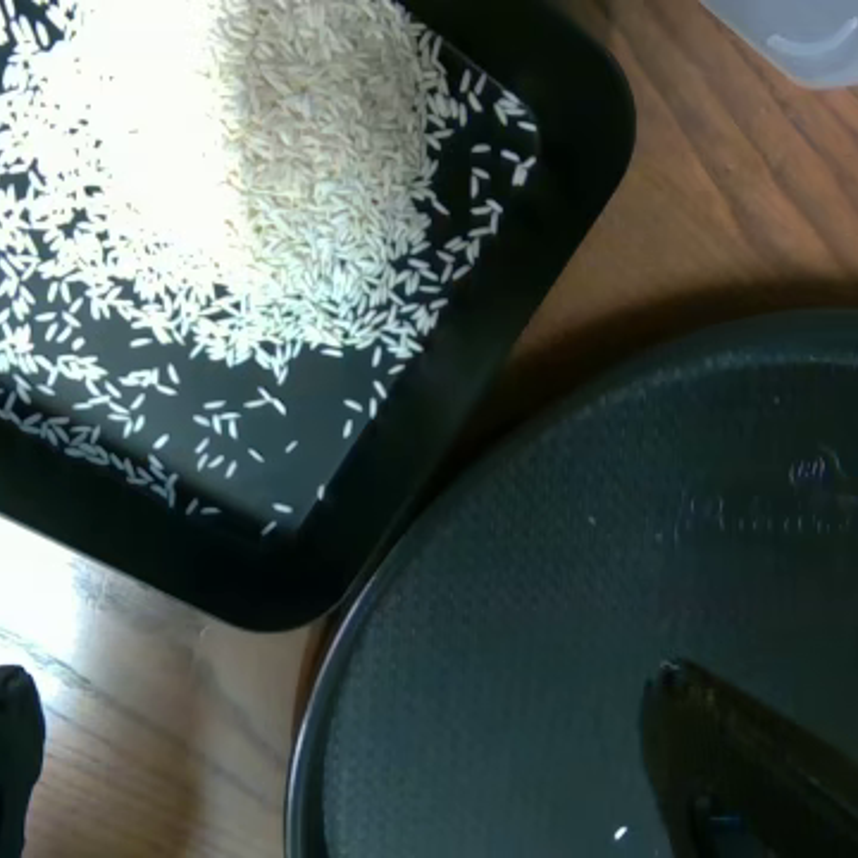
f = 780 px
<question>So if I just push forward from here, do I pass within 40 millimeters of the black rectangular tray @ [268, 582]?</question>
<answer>No</answer>
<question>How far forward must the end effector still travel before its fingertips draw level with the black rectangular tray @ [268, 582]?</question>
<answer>0.13 meters</answer>
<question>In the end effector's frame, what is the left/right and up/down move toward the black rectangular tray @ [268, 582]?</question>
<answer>0.02 meters left; 0.08 meters down</answer>
